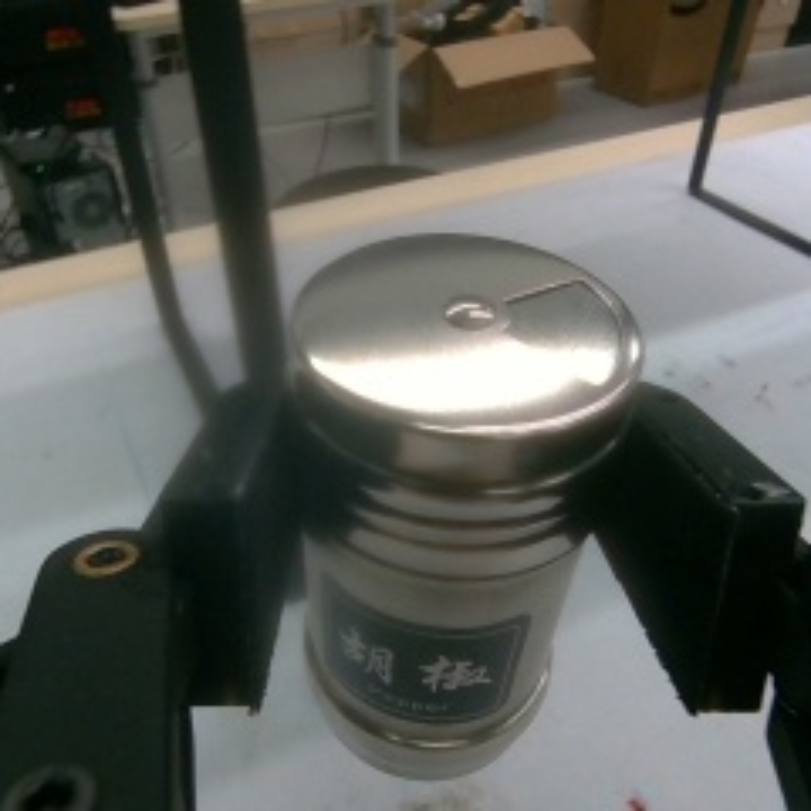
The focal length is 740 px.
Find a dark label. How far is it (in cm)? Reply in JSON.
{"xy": [430, 674], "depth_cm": 8.8}
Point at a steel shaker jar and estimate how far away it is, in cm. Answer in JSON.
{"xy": [468, 342], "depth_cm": 7.6}
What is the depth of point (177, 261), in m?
0.439
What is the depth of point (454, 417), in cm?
6.7
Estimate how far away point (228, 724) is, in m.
0.218
